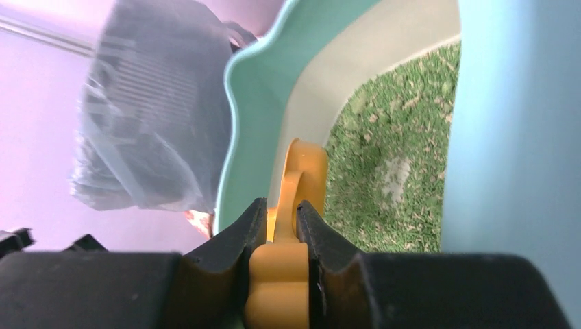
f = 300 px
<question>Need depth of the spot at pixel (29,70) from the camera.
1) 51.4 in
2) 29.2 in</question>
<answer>2</answer>
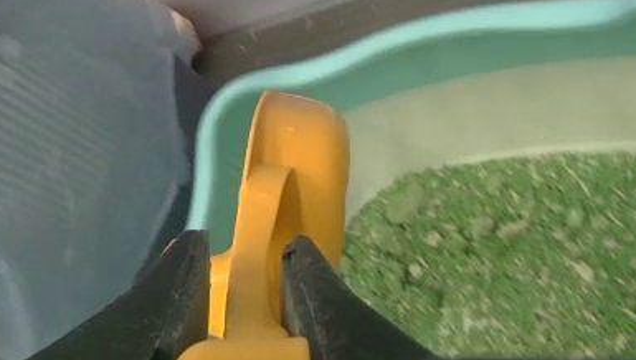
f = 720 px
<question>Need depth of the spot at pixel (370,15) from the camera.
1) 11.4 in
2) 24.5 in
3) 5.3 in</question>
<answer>2</answer>
